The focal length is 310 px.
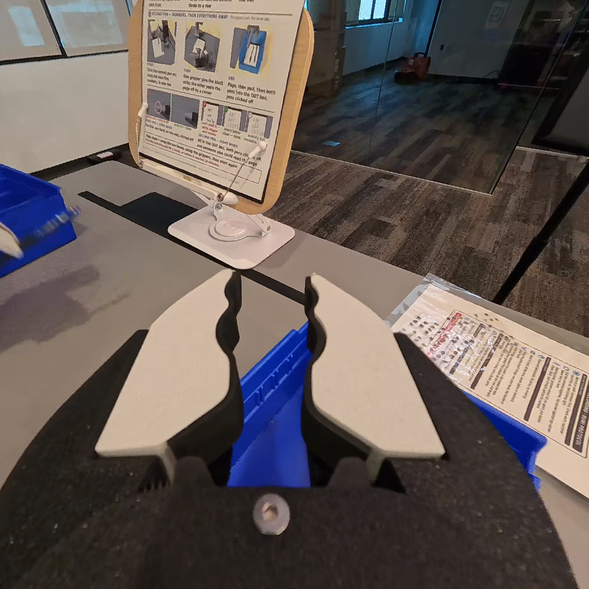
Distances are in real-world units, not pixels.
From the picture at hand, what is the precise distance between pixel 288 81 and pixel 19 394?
48.6cm

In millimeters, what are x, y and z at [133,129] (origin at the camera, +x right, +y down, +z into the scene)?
(-281, -285, 519)

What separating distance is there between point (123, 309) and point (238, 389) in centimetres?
45.0

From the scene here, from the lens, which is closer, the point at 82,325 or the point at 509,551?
the point at 509,551

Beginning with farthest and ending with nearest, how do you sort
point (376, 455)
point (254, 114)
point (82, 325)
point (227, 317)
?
point (82, 325) → point (254, 114) → point (227, 317) → point (376, 455)

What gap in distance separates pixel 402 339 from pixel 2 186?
83.7 centimetres

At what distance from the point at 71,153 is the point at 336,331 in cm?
345.6

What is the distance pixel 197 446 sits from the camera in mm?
64

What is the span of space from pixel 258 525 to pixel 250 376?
224mm

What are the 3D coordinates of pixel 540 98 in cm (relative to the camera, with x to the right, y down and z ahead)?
(326.6, -261.0, 441.4)

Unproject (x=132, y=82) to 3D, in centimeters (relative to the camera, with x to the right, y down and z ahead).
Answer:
(-26.9, -34.8, 49.5)

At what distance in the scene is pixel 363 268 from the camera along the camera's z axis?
549 mm

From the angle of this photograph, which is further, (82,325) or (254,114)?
(82,325)

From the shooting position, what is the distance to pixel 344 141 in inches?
130.95

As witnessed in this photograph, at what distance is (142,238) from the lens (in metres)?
0.59

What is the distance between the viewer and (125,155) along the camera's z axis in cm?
289.8

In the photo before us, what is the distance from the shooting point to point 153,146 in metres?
0.50

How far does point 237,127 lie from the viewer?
15.91 inches

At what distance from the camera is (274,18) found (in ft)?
1.14

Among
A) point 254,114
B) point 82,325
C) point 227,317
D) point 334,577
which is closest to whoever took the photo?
point 334,577

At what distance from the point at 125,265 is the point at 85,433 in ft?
1.78

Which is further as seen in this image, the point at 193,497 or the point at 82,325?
the point at 82,325

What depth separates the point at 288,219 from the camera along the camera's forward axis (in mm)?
2082
